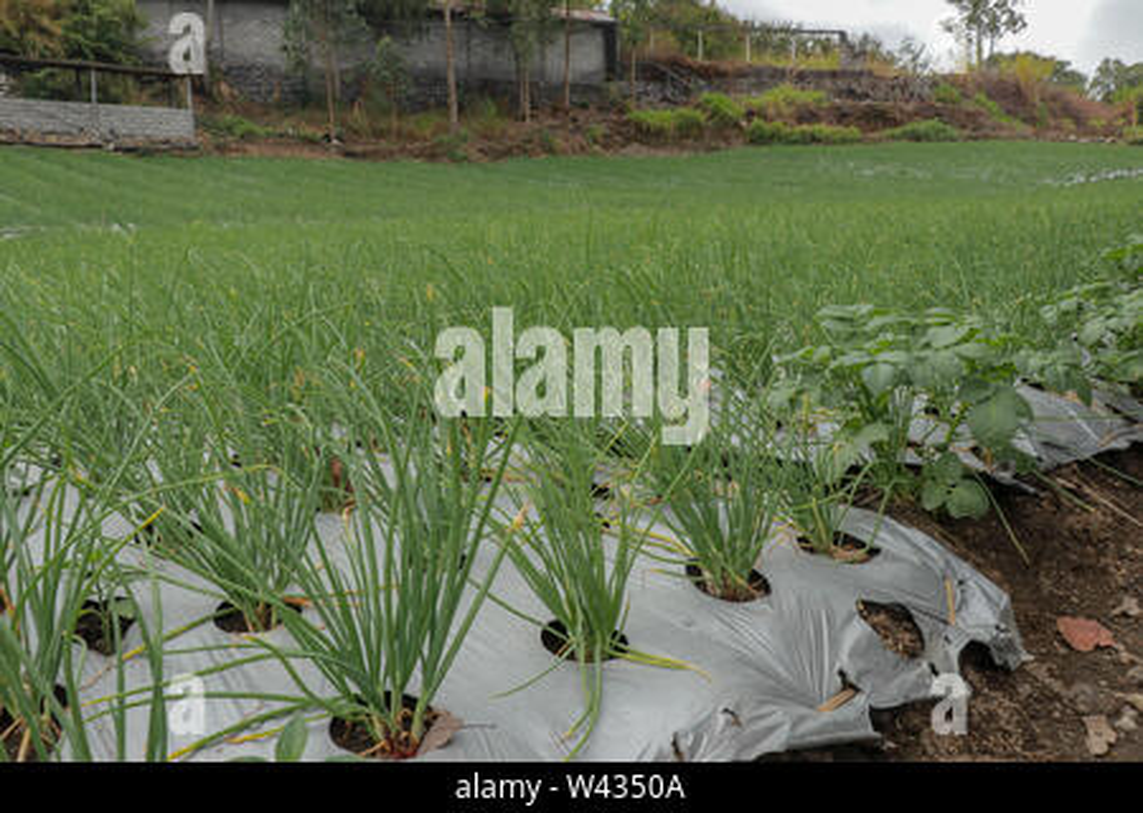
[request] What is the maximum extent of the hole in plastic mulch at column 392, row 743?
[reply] 97 millimeters
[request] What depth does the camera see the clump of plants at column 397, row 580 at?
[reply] 889 millimeters
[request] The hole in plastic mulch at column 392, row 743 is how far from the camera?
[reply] 839 millimeters
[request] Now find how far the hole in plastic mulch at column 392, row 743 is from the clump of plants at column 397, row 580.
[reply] 149 millimeters
